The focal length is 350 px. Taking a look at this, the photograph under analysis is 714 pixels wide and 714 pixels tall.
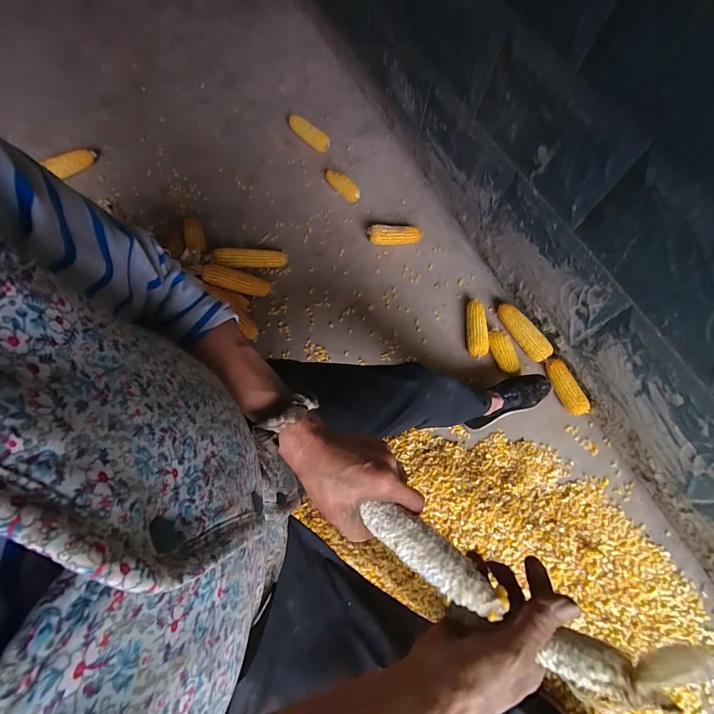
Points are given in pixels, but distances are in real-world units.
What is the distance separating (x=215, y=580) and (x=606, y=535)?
0.981 m

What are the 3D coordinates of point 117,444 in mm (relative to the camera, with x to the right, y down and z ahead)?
(-90, 33, 130)

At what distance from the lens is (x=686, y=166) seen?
542 mm

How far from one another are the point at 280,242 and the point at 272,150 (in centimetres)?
47.6

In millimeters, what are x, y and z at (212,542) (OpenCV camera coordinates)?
(-64, 82, 153)

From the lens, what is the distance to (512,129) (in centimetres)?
82.7

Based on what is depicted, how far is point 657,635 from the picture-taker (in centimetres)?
74.8

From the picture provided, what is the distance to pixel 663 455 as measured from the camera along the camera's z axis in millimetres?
750

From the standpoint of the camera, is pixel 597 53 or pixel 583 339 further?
pixel 583 339

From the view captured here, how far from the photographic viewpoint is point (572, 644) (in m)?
0.243

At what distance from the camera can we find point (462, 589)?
0.259 metres

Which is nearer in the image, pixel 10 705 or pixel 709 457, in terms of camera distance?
pixel 10 705

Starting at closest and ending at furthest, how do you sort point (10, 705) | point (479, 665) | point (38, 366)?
point (10, 705) → point (38, 366) → point (479, 665)

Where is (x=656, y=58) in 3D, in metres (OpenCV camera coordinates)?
(0.454, -0.452, 0.522)

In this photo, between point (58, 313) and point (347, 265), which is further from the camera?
point (347, 265)

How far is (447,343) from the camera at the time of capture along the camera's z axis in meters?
0.993

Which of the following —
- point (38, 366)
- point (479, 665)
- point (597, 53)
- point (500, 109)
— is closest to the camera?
point (38, 366)

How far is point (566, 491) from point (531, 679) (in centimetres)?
72.9

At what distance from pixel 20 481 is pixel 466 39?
1230 millimetres

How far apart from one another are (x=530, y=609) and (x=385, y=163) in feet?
4.565

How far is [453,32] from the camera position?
0.890 m

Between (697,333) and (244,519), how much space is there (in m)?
0.788

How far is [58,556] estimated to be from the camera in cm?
9.7
